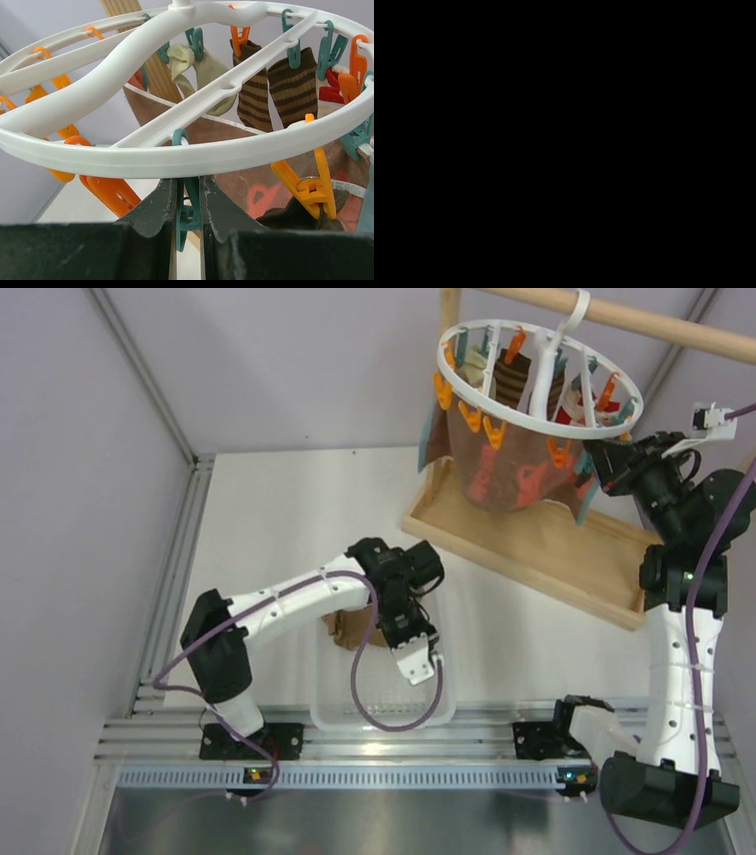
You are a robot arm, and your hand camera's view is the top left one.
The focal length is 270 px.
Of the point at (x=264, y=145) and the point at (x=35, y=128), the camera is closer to the point at (x=264, y=145).
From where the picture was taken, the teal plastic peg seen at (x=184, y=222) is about 5in away.
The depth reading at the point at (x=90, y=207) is 32in.
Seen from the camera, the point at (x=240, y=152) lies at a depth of 5in.
